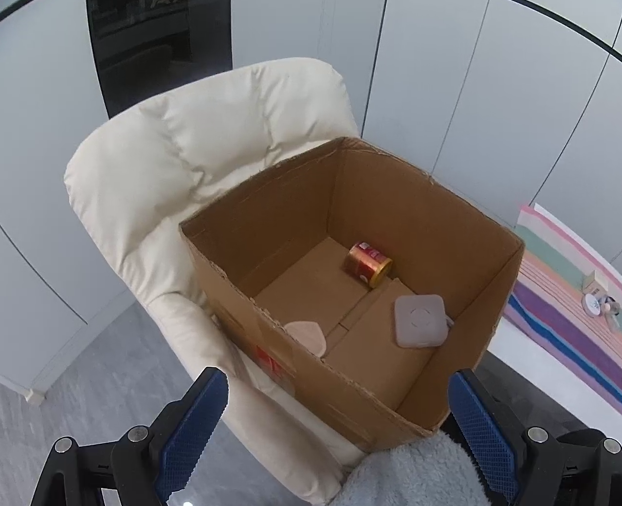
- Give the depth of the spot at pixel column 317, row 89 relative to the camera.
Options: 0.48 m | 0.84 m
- 0.48 m
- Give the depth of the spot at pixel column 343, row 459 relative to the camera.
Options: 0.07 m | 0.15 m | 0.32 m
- 0.32 m
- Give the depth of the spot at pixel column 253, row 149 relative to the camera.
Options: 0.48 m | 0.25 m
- 0.48 m
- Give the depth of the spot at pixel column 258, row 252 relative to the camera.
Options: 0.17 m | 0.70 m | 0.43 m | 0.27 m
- 0.43 m
